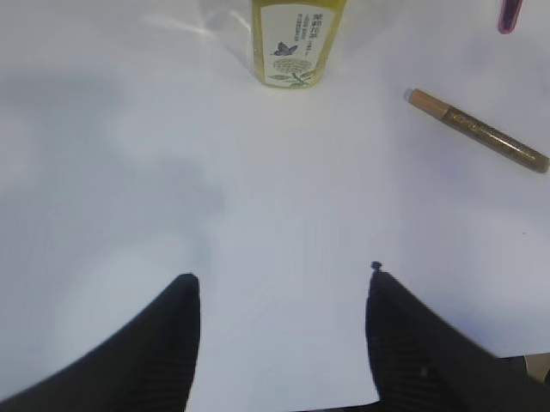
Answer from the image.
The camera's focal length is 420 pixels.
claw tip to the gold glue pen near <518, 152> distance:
316 millimetres
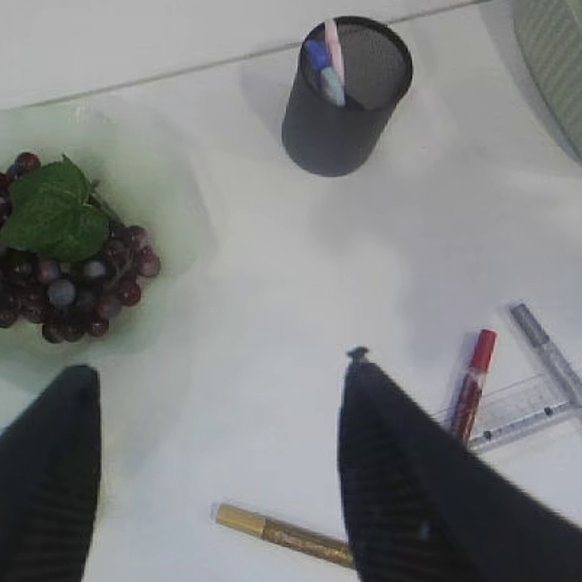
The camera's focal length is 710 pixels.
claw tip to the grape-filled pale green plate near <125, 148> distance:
443 millimetres
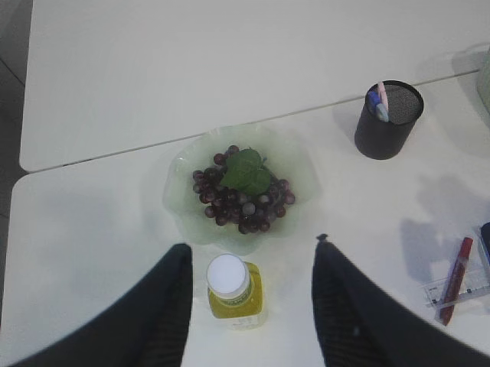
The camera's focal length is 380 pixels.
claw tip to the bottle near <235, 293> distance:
249 millimetres
